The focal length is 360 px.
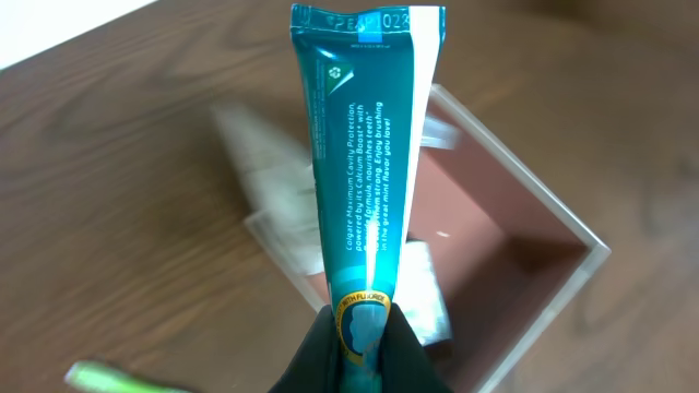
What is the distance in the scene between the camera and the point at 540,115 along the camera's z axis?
0.415m

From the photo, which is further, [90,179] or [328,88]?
[90,179]

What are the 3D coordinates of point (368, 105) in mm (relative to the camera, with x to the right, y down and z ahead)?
(3, -18, 69)

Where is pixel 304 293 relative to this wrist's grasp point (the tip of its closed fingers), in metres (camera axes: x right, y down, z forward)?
(-0.043, 0.055, 0.233)

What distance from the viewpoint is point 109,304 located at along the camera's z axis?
0.313 meters

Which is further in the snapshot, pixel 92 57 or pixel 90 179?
pixel 92 57

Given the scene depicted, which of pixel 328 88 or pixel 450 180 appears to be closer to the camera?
pixel 328 88

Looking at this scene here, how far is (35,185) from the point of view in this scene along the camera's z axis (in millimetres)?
343

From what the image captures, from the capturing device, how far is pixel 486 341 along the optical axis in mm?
304

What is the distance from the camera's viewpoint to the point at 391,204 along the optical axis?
0.074 metres

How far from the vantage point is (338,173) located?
72 mm

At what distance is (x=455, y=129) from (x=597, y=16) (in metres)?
0.349

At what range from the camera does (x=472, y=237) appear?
1.161 feet

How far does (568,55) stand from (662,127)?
0.460ft

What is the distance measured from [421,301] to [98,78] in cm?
41.4

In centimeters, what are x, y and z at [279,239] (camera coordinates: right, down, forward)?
(-7.0, 4.1, 34.4)

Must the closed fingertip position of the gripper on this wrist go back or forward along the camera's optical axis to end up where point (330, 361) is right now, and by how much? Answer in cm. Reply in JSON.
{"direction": "back", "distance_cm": 2.8}

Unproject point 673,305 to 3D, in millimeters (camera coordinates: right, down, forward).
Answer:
(320, 107, 349)

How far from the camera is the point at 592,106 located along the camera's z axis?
42.5 centimetres

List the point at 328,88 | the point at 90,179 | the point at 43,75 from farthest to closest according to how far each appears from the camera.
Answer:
1. the point at 43,75
2. the point at 90,179
3. the point at 328,88

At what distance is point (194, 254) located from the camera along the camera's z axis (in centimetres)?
33.3

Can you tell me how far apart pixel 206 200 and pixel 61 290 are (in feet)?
0.480

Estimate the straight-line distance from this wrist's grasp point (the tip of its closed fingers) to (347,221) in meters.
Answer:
0.036

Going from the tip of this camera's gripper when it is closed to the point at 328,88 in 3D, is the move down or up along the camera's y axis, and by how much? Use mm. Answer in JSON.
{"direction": "up", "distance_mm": 55}

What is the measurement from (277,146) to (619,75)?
17.17 inches

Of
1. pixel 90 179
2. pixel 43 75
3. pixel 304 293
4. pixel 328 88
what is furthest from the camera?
pixel 43 75

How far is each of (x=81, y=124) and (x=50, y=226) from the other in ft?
0.360
